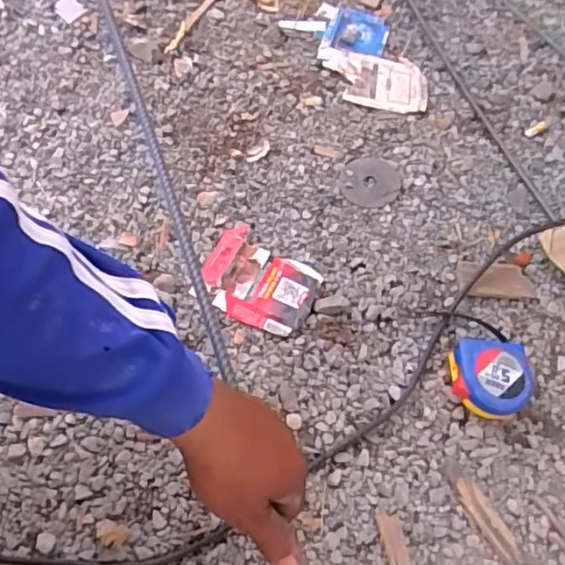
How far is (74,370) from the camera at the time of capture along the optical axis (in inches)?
11.44

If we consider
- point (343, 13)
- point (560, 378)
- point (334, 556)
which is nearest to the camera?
point (334, 556)

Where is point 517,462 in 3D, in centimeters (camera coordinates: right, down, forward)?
(20.7, 15.8, 52.1)

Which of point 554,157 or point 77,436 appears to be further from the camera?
point 554,157

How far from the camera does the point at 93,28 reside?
2.336 ft

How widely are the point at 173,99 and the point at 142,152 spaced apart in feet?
0.28

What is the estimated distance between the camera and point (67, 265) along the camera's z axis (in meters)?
0.28

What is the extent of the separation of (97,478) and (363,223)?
35.6 centimetres

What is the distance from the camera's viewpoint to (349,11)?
776mm

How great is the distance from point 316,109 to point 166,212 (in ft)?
0.73

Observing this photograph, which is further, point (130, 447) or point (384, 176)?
point (384, 176)

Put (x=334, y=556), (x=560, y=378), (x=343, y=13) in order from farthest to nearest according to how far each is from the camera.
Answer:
(x=343, y=13) → (x=560, y=378) → (x=334, y=556)

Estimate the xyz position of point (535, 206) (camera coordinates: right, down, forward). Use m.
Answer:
(0.276, -0.083, 0.648)

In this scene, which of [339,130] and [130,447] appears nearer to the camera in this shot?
[130,447]

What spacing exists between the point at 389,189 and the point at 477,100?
188mm

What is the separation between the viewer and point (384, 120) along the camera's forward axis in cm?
69.7

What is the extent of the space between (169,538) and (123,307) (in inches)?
10.28

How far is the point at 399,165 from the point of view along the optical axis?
664 millimetres

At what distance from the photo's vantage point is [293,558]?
1.248 ft

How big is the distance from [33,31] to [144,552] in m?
0.59

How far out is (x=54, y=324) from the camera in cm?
27.8

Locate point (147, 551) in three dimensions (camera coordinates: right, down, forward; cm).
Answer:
(-10.9, 21.7, 47.7)

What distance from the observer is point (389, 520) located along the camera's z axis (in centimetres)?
49.5
